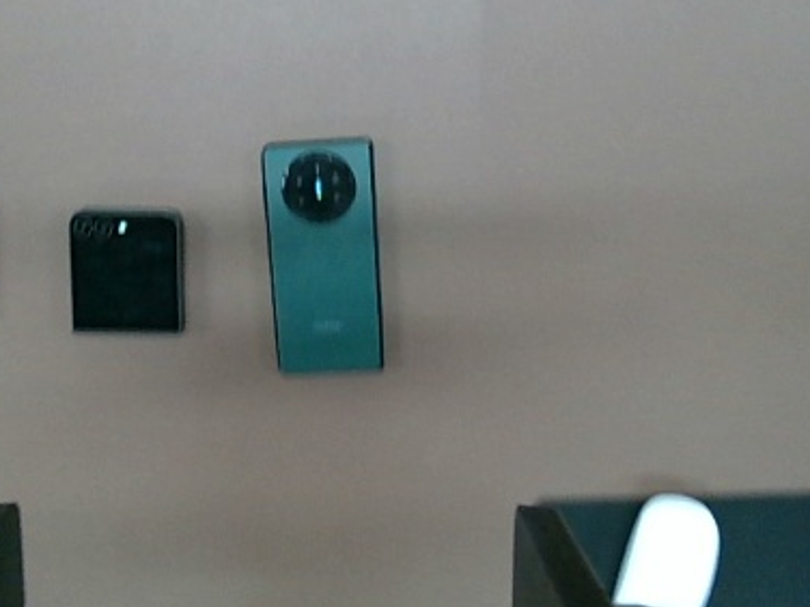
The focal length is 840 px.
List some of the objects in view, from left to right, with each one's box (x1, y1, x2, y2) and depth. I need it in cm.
1. black folded flip phone: [69, 209, 183, 334], 54.7 cm
2. green smartphone: [263, 138, 383, 372], 53.8 cm

